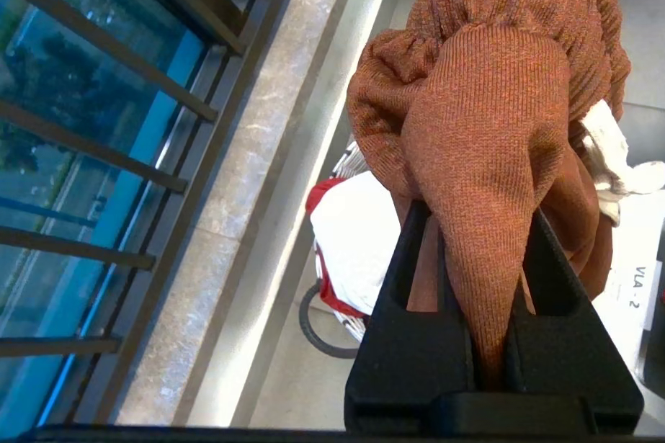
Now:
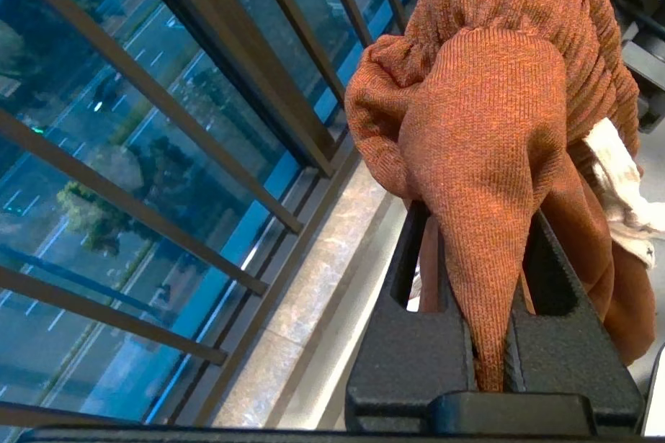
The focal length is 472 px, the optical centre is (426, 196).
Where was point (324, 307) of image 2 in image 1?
[256, 198]
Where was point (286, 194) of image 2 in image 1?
[193, 80]
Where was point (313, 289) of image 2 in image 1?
[241, 180]
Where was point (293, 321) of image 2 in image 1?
[224, 216]
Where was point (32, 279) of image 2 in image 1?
out of view
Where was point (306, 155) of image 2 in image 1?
[210, 32]
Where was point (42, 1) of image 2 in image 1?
out of view
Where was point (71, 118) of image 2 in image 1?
out of view
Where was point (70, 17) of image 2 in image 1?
out of view
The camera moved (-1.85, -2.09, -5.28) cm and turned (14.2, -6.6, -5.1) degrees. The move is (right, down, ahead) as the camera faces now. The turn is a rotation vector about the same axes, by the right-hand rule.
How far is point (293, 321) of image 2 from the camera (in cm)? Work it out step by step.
In image 1: (224, 216)
Lens distortion: small
Corrected for the turn = (224, 216) rotated by (-14.2, 6.6, 5.1) degrees = (273, 317)
Parallax in x = 273 − 293 = -20 px
Pixels from centre = 273 − 426 = -153 px
Depth = (focal length × move right − pixels from centre × move ahead) ÷ parallax = (472 × (-1.85) − (-153) × (-5.28)) ÷ (-20) = (-873.2 − 807.84) ÷ (-20) = -1681.04 ÷ (-20) = 84.1 cm
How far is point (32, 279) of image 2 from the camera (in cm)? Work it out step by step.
In image 1: out of view, so can't triangulate
Depth ≈ 55.4 cm
